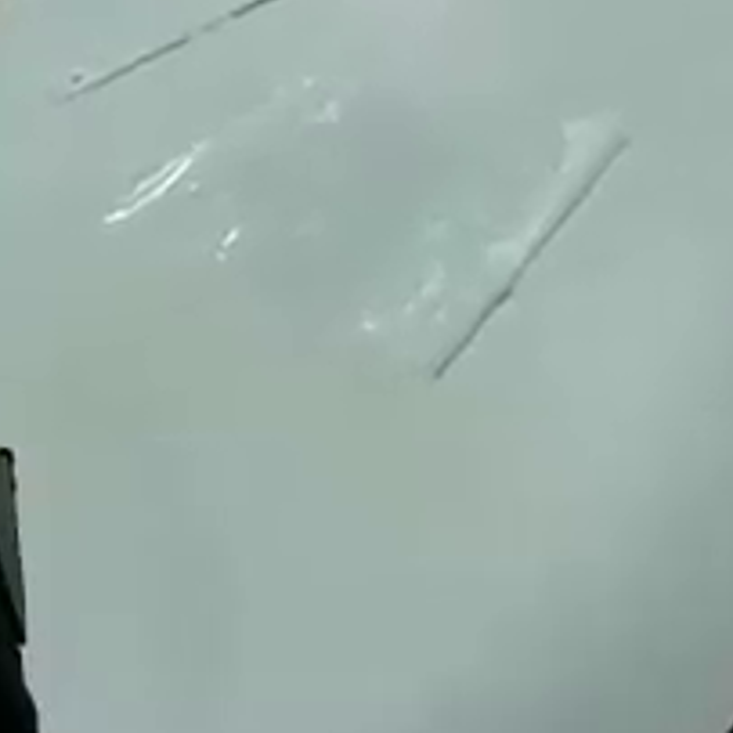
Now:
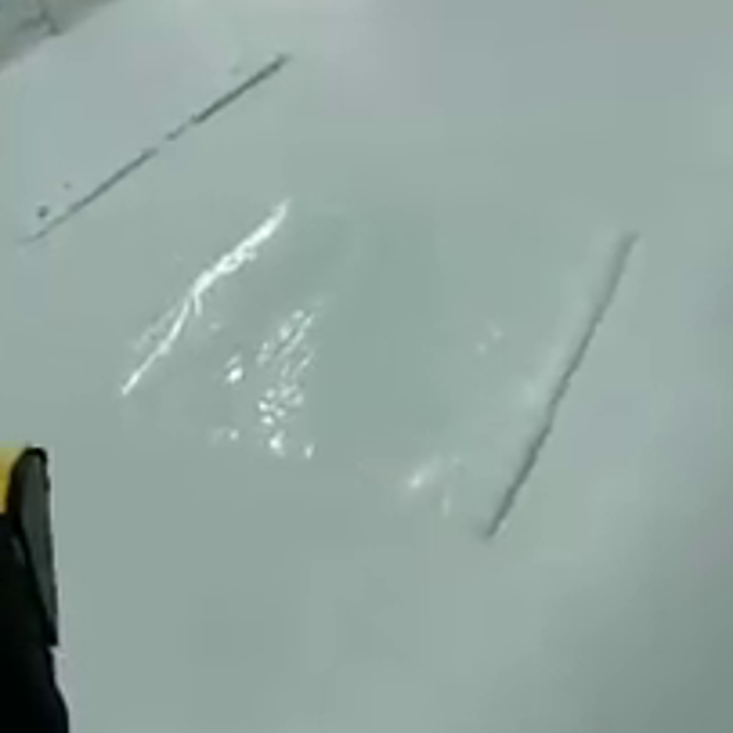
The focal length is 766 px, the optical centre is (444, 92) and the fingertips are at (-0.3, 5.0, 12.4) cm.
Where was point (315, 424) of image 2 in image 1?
[291, 265]
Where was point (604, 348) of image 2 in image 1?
[580, 226]
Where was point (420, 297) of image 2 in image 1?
[413, 168]
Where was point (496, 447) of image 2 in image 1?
[458, 301]
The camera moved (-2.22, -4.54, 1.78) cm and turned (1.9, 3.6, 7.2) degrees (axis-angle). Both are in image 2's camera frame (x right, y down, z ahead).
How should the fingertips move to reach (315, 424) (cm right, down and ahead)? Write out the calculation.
Same point in image 1: (291, 265)
Lens distortion: too large to triangulate
Depth ≈ 30.3 cm
Right of the camera ≈ -5.5 cm
Down from the camera ≈ 14.2 cm
Offset = (right, down, depth) − fingertips = (-5.5, 14.2, 30.3) − (-0.3, 5.0, 12.4) = (-5.2, 9.2, 17.9) cm
Between the fingers? no
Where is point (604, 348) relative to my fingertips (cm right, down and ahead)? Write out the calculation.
Same point in image 1: (580, 226)
Lens distortion: too large to triangulate
Depth ≈ 30.4 cm
Right of the camera ≈ 6.7 cm
Down from the camera ≈ 10.7 cm
Offset = (right, down, depth) − fingertips = (6.7, 10.7, 30.4) − (-0.3, 5.0, 12.4) = (7.0, 5.7, 18.0) cm
Between the fingers? no
